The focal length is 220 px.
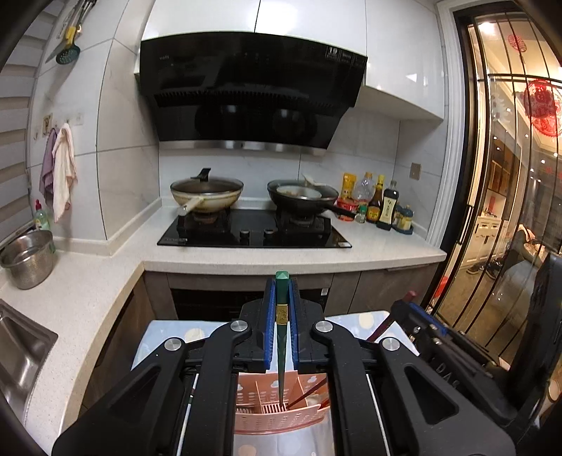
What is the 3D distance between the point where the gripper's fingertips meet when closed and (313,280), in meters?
0.649

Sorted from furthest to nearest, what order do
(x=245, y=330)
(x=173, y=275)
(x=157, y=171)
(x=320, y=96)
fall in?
1. (x=157, y=171)
2. (x=320, y=96)
3. (x=173, y=275)
4. (x=245, y=330)

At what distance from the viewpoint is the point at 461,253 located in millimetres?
785

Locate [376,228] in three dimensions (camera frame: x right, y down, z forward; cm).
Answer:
(50.8, 0.7, 108.9)

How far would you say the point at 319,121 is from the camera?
0.948 meters

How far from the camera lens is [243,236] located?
2.640 feet

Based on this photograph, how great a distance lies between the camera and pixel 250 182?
1160 mm

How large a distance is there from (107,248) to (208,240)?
0.388 m

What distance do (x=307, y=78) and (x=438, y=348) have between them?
0.873 meters

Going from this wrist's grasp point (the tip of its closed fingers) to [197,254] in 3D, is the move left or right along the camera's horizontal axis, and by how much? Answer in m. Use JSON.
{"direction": "left", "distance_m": 0.279}

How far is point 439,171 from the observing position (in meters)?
0.878

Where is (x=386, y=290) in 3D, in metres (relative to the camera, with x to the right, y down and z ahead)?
(0.469, 0.281, 0.858)

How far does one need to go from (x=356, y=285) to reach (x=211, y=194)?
662mm

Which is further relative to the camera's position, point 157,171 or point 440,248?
point 157,171

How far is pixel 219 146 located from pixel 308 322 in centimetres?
108.3

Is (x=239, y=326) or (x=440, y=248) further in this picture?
(x=440, y=248)

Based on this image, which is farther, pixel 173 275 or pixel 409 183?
pixel 409 183

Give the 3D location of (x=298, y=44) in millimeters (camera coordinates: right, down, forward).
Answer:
(60, -667, 574)

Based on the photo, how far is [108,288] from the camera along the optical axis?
0.439 meters

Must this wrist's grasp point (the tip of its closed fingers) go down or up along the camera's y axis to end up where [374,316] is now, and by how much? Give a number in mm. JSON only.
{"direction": "down", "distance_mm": 222}

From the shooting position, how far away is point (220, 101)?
808mm

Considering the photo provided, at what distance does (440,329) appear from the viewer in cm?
11.7

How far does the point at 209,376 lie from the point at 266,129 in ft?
3.470

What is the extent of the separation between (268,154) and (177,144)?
1.596ft

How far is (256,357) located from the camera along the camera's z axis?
0.064 meters

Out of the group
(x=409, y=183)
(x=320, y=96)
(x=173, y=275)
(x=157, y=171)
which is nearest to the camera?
(x=173, y=275)

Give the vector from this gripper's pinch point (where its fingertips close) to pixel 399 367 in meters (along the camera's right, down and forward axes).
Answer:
(0.038, 0.010, -0.080)
